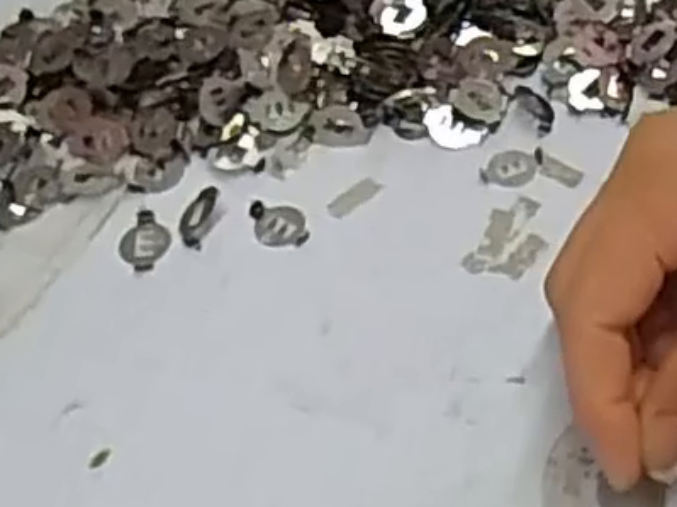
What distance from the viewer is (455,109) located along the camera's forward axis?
0.383 meters

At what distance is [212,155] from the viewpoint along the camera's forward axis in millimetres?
388

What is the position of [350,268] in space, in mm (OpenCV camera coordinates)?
(6, 4, 359)

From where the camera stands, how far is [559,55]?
388mm

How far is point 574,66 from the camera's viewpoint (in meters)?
0.386

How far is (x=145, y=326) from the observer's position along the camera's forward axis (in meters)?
0.358

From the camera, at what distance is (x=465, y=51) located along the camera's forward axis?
0.392m

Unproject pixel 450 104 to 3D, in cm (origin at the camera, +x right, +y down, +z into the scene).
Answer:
(4.1, -5.4, 38.5)

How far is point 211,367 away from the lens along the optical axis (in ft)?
1.141

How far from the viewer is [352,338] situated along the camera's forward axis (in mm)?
345

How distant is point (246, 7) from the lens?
1.325 ft

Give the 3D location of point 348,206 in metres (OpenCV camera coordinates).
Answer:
(0.005, -0.017, 0.373)
